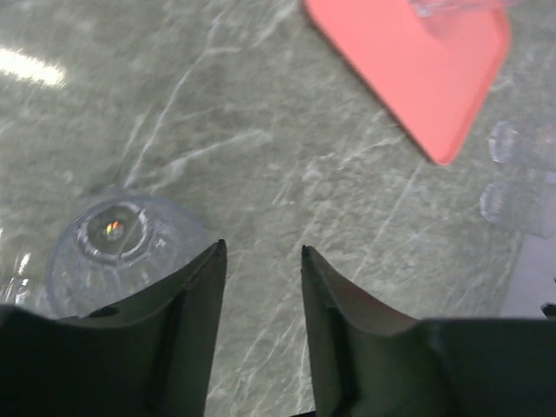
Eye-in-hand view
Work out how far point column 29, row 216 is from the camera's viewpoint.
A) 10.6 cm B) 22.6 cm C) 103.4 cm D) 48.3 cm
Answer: B)
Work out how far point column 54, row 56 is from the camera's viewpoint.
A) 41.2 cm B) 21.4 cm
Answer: B)
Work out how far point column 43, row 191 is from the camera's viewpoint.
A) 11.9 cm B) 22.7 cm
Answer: B)
